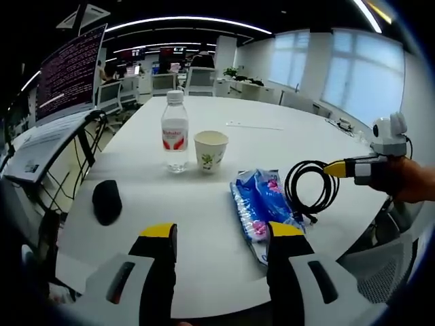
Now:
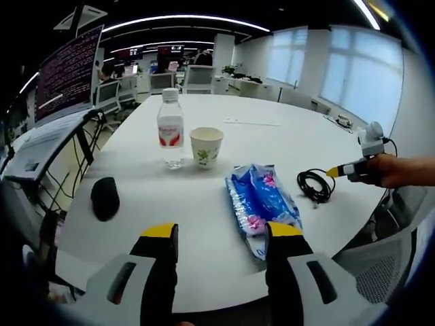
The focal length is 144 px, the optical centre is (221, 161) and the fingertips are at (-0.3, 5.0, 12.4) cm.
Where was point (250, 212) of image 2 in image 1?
[255, 217]
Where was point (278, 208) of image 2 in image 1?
[283, 214]
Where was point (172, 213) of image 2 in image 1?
[175, 218]
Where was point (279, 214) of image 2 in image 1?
[285, 220]
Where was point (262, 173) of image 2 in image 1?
[267, 178]
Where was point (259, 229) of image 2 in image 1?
[265, 235]
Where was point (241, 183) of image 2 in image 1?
[246, 188]
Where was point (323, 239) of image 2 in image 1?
[325, 245]
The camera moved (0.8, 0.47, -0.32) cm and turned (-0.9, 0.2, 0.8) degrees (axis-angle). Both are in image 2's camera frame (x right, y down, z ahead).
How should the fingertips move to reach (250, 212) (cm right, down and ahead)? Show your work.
In image 1: (255, 217)
Lens distortion: small
With the camera's turn undone = (255, 217) rotated by (0.9, -0.2, -0.8) degrees = (255, 214)
Parallax in x = 255 - 250 = 5 px, too small to triangulate
Depth by eye ≈ 22.6 cm
Right of the camera ≈ 4.8 cm
Down from the camera ≈ 8.4 cm
Offset = (right, down, depth) - fingertips = (4.8, 8.4, 22.6) - (-0.3, 5.0, 12.4) = (5.1, 3.4, 10.2) cm
Between the fingers? no
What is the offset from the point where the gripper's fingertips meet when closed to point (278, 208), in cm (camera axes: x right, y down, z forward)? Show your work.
In image 1: (283, 214)
Lens distortion: too large to triangulate
Depth by eye ≈ 20.6 cm
Right of the camera ≈ 8.9 cm
Down from the camera ≈ 7.3 cm
Offset = (right, down, depth) - fingertips = (8.9, 7.3, 20.6) - (-0.3, 5.0, 12.4) = (9.2, 2.3, 8.2) cm
Between the fingers? no
